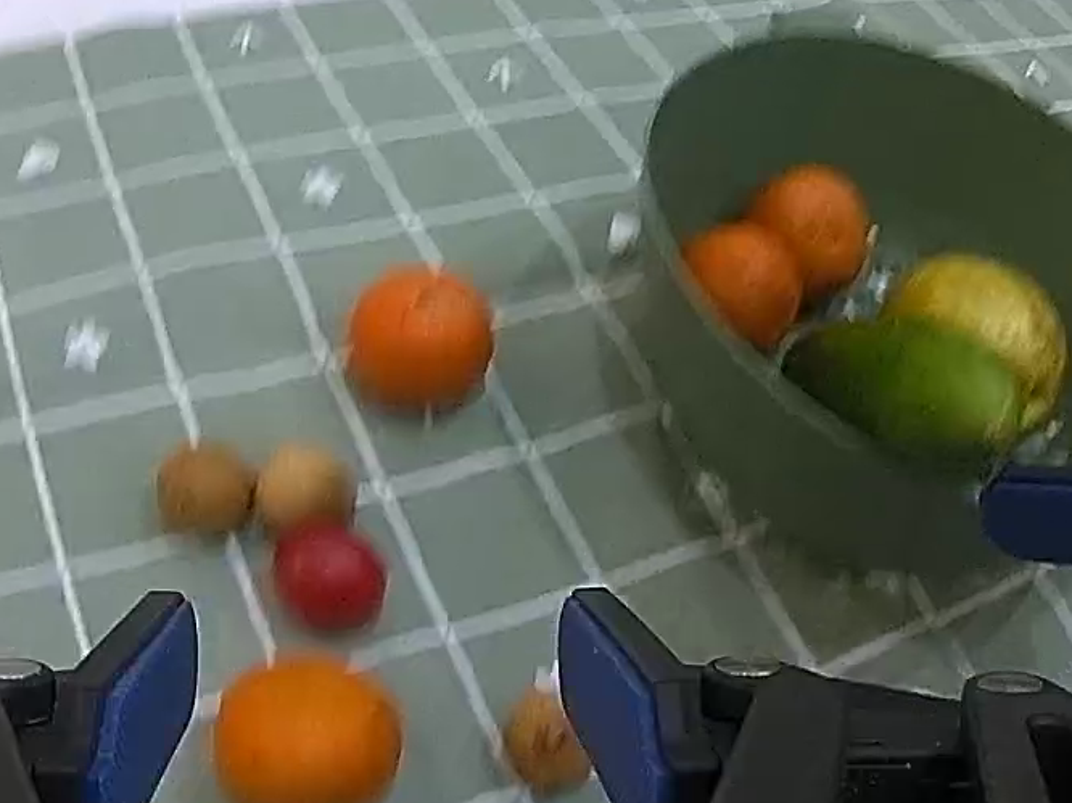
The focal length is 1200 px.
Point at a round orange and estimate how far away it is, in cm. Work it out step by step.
Location: (303, 749)
Edges: (213, 740), (401, 740)
Apparent size = 401 − 213 = 188 px
Physical size ≈ 4.4 cm
Depth = focal length × physical size ÷ apparent size = 1200 × 4.4 ÷ 188 = 28.1 cm
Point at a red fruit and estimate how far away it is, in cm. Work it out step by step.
Location: (330, 575)
Edges: (274, 576), (385, 576)
Apparent size = 385 − 274 = 111 px
Physical size ≈ 2.9 cm
Depth = focal length × physical size ÷ apparent size = 1200 × 2.9 ÷ 111 = 31.4 cm
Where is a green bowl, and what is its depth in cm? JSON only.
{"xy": [947, 153], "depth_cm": 40.2}
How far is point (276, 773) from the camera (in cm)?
26.0
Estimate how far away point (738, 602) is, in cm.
33.3
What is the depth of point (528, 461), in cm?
36.2
